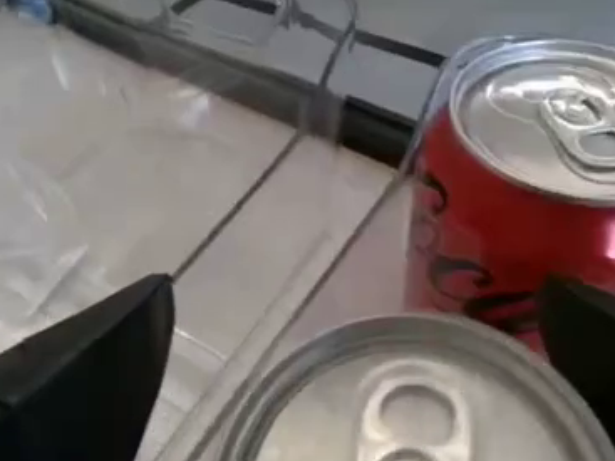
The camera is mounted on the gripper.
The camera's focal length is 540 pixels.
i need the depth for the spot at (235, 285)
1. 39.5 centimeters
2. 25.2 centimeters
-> 2
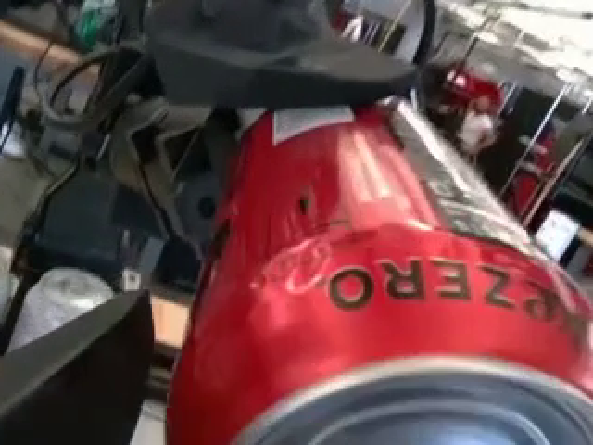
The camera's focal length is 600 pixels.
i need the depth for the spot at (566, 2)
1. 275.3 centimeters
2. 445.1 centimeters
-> 2
